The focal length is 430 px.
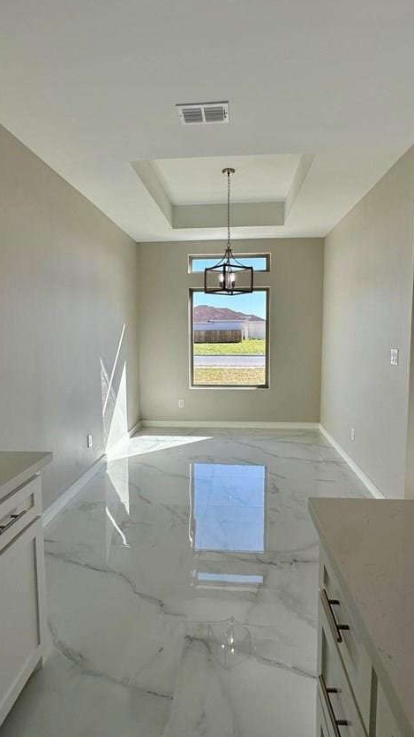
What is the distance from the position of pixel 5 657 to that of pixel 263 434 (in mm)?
4628

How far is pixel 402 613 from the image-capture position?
812 millimetres

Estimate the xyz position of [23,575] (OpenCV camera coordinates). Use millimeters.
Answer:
(-678, 763, 1595)

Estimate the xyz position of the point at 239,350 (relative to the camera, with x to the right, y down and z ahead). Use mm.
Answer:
(478, -270, 6238)

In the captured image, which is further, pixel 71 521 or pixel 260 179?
pixel 260 179

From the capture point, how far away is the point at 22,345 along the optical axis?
2820 mm

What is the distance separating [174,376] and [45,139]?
13.0 ft

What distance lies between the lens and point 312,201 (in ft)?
13.5

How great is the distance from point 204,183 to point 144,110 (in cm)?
225

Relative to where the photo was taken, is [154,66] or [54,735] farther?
[154,66]

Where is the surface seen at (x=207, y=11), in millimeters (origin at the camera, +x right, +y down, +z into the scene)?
(4, -1411, 1657)

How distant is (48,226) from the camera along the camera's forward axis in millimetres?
3224

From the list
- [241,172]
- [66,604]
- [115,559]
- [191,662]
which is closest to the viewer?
[191,662]

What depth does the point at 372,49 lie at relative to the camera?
73.9 inches

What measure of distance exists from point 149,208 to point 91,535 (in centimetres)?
313

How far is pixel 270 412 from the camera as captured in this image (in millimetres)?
6197

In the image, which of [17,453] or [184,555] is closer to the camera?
[17,453]

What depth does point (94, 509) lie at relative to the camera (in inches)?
136

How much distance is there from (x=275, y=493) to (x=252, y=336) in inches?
114

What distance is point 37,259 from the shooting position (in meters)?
3.03

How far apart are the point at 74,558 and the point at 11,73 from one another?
2.70 m

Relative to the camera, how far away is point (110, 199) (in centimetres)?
401

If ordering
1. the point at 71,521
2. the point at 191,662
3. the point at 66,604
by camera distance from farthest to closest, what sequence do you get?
the point at 71,521
the point at 66,604
the point at 191,662
